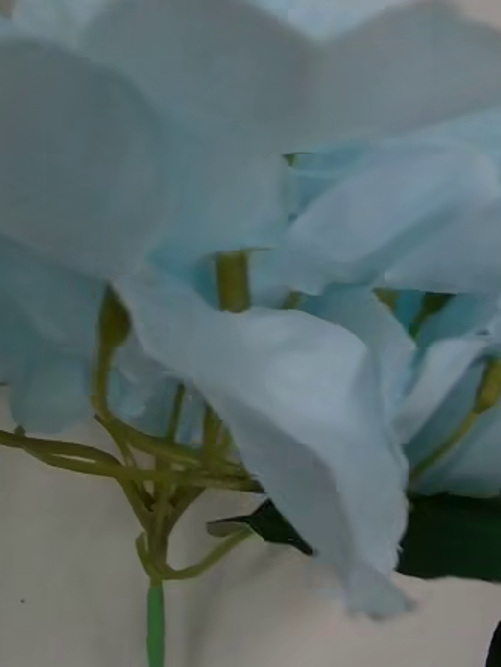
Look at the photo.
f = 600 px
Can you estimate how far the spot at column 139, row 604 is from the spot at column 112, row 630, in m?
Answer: 0.012 m
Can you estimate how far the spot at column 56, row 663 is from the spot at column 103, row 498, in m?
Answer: 0.053 m
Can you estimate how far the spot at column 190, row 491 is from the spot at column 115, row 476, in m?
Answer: 0.019 m
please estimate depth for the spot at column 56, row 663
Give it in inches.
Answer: 6.2 in
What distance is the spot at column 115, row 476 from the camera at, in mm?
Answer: 144 mm
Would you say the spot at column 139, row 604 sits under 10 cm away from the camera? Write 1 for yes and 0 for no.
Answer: 0
